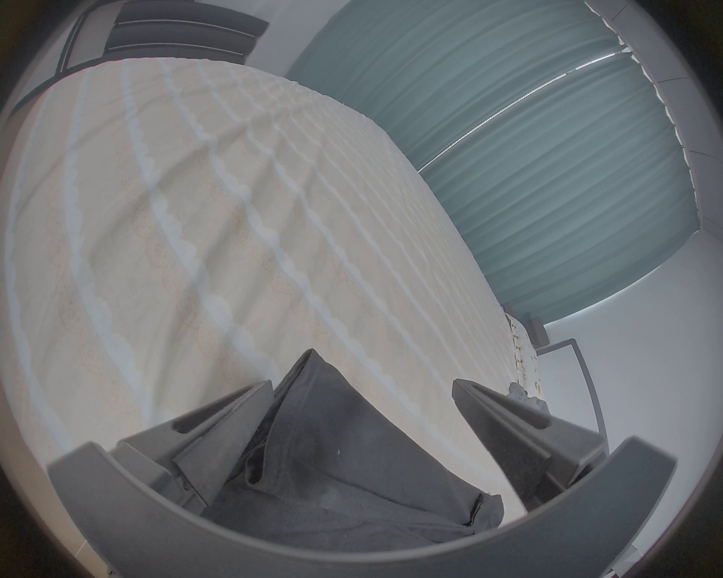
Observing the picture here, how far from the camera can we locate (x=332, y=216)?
0.255 meters

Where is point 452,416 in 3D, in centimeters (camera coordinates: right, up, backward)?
(15.1, -20.7, -26.6)

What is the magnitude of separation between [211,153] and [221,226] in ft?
0.330

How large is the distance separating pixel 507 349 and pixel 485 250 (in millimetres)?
839

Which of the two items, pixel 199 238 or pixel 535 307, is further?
pixel 535 307

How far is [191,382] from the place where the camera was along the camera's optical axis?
90mm

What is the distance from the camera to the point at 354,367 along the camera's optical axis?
0.183m

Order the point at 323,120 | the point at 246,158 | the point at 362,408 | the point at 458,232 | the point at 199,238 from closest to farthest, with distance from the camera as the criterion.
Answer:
1. the point at 199,238
2. the point at 362,408
3. the point at 246,158
4. the point at 323,120
5. the point at 458,232

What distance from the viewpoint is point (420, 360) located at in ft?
0.863

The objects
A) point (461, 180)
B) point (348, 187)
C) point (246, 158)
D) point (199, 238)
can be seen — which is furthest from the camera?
point (461, 180)

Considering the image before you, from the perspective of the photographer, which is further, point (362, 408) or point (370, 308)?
point (370, 308)

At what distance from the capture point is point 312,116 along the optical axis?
14.54 inches

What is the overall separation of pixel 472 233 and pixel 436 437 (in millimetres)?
1491

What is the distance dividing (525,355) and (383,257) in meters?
1.209

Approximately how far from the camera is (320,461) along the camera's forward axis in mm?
110

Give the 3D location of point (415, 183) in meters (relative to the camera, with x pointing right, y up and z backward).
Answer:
(0.245, 0.468, -0.786)

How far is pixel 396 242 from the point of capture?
0.360 metres

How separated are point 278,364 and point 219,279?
0.254 feet

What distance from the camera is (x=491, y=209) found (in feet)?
3.925

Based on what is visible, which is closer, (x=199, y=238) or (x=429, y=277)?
(x=199, y=238)

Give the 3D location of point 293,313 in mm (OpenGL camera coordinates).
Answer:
(-57, -21, -162)

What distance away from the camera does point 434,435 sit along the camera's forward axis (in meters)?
0.220

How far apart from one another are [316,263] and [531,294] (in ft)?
6.216
